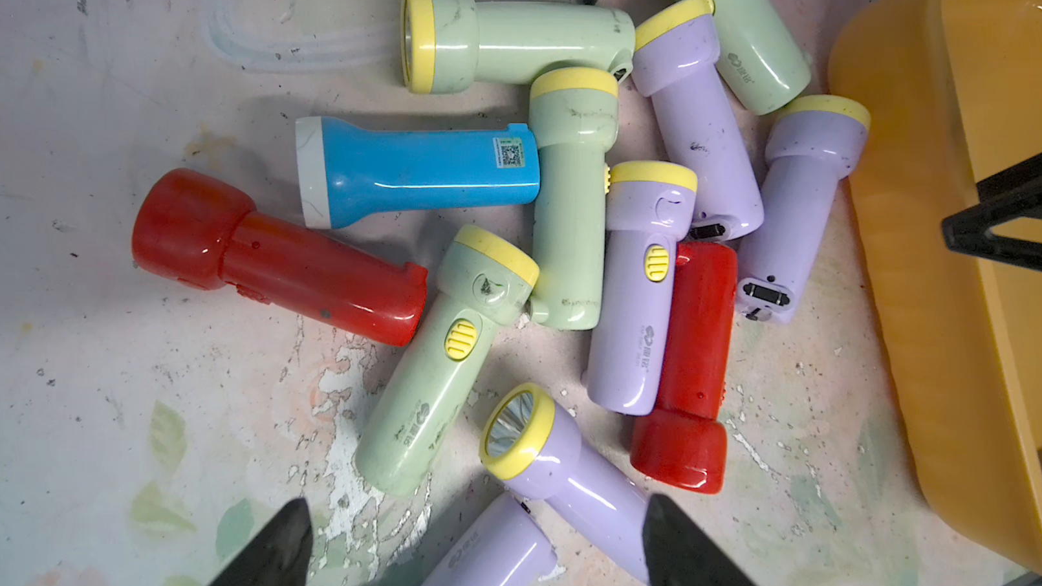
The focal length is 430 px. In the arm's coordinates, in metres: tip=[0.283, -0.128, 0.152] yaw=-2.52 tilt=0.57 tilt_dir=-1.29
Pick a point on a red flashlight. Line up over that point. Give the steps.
Red flashlight: pixel (208, 242)
Spot straight below the gripper: (428, 388)
Error right in the picture ≈ -0.093 m
Error up in the picture ≈ 0.062 m
Picture right, in the arm's axes = (cos(yaw), sin(yaw)) = (cos(-2.52), sin(-2.52)) = (-0.813, -0.582)
Picture up, in the arm's axes = (-sin(yaw), cos(yaw)) = (0.582, -0.813)
Move = error right × picture right + error up × picture up = -0.093 × (-0.813, -0.582) + 0.062 × (0.582, -0.813) = (0.112, 0.004) m
Goal = tip + move = (0.283, -0.128) + (0.112, 0.004) = (0.395, -0.124) m
Distance to move = √(0.112² + 0.004²) = 0.112 m
Lined up before moving (within 0.02 m)? 0.112 ≥ 0.02, so no
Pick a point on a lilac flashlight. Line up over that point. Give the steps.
Lilac flashlight: pixel (816, 140)
Spot straight below the gripper: (428, 388)
Error right in the picture ≈ 0.215 m
Error up in the picture ≈ 0.118 m
Picture right, in the arm's axes = (cos(yaw), sin(yaw)) = (cos(-2.52), sin(-2.52)) = (-0.813, -0.582)
Picture up, in the arm's axes = (-sin(yaw), cos(yaw)) = (0.582, -0.813)
Move = error right × picture right + error up × picture up = 0.215 × (-0.813, -0.582) + 0.118 × (0.582, -0.813) = (-0.106, -0.221) m
Goal = tip + move = (0.283, -0.128) + (-0.106, -0.221) = (0.177, -0.349) m
Distance to move = √((-0.106)² + (-0.221)²) = 0.245 m
Lined up before moving (within 0.02 m)? 0.245 ≥ 0.02, so no
